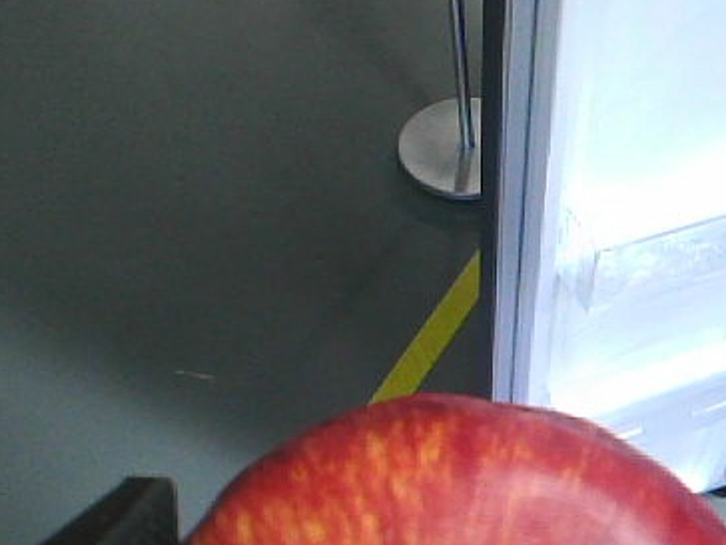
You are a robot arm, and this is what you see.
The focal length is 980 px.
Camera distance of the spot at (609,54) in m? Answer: I'd say 0.71 m.
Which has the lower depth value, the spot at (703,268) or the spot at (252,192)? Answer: Looks like the spot at (703,268).
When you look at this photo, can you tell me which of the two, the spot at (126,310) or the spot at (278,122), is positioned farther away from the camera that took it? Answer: The spot at (278,122), I'd say.
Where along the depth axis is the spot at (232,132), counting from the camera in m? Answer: Its depth is about 2.06 m.
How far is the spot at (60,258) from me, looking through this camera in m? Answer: Looks like 1.87 m.
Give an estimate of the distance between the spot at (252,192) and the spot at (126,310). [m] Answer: 0.34 m
